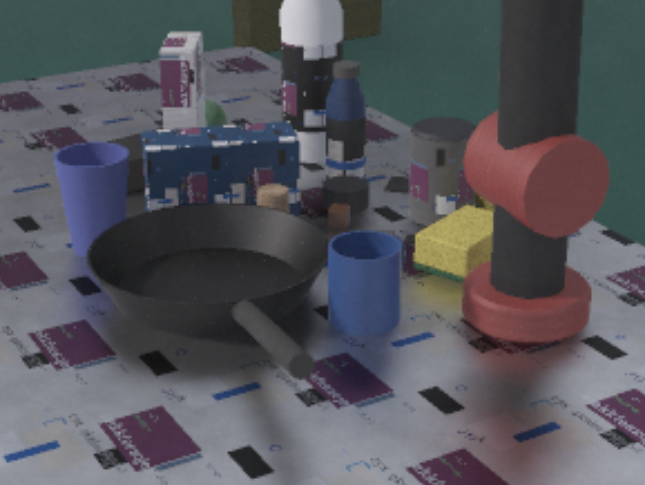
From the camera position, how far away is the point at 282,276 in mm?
1305

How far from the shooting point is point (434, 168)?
138.7 centimetres

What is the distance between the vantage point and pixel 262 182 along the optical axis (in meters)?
1.415

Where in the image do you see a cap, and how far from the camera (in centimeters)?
[347, 193], 145.1 centimeters

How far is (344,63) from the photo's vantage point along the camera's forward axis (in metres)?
1.486

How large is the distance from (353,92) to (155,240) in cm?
30.3

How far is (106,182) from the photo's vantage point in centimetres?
131.5

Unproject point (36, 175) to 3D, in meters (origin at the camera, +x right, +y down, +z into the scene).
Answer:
(-0.351, -0.082, 1.576)

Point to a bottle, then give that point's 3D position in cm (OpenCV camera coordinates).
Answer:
[347,124], at (2.8, -13.8, 148.8)

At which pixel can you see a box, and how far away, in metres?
[219,164], 1.397 metres

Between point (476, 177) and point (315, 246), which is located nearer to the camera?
point (476, 177)

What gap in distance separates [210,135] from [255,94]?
1.524 ft

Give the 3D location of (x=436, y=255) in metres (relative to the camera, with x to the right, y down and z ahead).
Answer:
(0.116, 0.014, 1.305)

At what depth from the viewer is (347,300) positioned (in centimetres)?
118.7

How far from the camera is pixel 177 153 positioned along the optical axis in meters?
1.382

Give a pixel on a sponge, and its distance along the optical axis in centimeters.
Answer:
(456, 244), 128.8 centimeters

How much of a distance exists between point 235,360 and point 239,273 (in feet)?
0.567

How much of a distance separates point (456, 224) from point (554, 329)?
0.664ft

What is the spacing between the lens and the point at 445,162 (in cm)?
138.1
